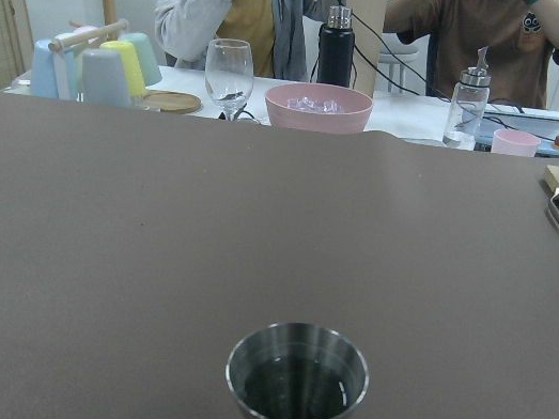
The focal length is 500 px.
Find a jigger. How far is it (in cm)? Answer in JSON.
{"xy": [296, 375], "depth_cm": 18.9}
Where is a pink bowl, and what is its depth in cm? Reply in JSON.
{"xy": [348, 122], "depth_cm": 82.9}
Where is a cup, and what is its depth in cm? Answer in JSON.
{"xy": [510, 141], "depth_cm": 80.9}
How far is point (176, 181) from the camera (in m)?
0.545
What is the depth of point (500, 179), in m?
0.618
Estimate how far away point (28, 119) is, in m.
0.672
